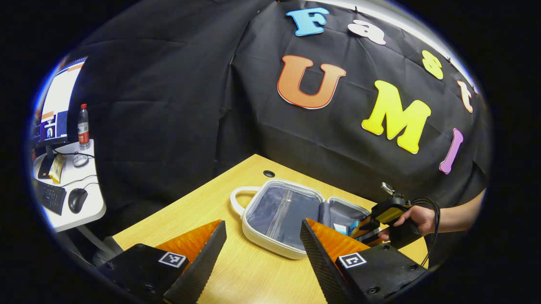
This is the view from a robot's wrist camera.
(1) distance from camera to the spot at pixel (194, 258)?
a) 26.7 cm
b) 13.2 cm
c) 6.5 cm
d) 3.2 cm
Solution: c
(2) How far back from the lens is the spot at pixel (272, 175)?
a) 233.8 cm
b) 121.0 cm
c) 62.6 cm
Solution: c
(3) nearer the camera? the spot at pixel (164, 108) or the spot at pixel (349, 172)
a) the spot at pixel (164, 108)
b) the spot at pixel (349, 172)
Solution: a
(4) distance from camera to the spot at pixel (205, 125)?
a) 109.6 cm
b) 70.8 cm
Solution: b
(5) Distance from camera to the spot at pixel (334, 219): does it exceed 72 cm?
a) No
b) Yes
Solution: a
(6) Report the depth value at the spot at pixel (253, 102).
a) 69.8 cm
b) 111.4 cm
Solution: a
